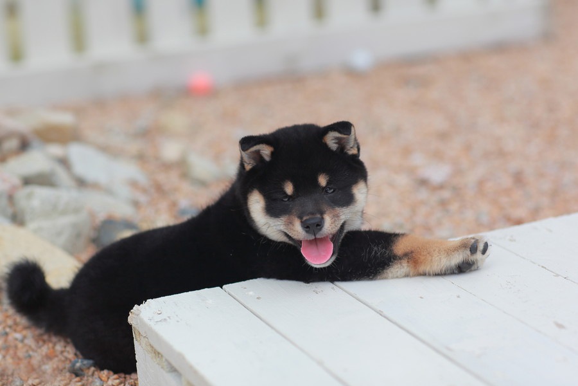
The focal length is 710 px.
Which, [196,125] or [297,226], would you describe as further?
[196,125]

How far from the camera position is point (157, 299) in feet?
10.1

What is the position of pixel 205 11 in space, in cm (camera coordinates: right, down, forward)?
(-107, -233, 916)

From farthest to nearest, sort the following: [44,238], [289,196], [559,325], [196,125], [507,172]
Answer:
[196,125] → [507,172] → [44,238] → [289,196] → [559,325]

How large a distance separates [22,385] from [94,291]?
22.9 inches

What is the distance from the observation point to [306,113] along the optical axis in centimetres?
792

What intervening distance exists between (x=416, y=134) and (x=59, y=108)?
404 centimetres

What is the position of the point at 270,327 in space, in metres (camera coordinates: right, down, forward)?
(-0.08, 0.55, 2.89)

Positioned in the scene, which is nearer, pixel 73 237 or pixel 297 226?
pixel 297 226

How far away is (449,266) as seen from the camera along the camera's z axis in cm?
327

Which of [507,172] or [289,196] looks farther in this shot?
[507,172]

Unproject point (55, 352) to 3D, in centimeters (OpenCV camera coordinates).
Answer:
(-123, 83, 374)

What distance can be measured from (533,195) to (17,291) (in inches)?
165

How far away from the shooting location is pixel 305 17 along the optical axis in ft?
30.4

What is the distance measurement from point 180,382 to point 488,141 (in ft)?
16.9

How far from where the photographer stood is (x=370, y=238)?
339 centimetres

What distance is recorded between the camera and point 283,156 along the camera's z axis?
136 inches

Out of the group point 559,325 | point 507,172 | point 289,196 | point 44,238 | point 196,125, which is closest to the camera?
point 559,325

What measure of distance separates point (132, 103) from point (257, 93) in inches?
58.8

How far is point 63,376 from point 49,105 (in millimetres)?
5351

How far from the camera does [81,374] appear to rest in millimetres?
3500

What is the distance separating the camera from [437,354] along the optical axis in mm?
2662

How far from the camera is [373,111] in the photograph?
802 cm
